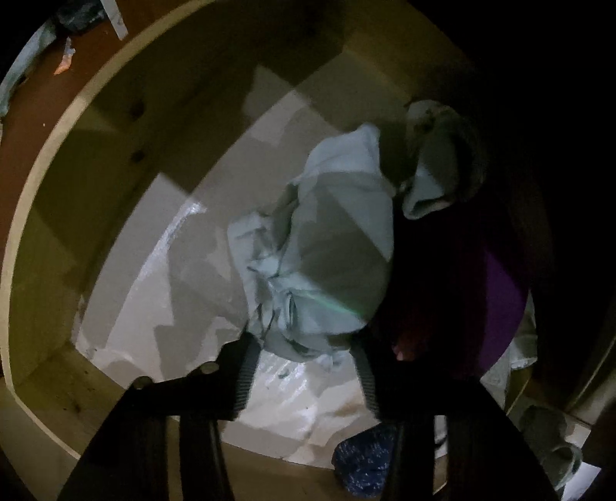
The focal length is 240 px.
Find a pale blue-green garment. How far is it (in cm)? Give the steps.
Pixel: (313, 258)
Opposite edges: (234, 264), (392, 229)
Apparent size = √((392 - 234)² + (264 - 229)²) = 162 px
True size ≈ 7.8 cm
Distance = focal length × true size / apparent size = 240 × 7.8 / 162 = 11.6 cm
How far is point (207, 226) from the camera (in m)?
0.110
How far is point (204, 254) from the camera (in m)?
0.112
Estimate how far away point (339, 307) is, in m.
0.101
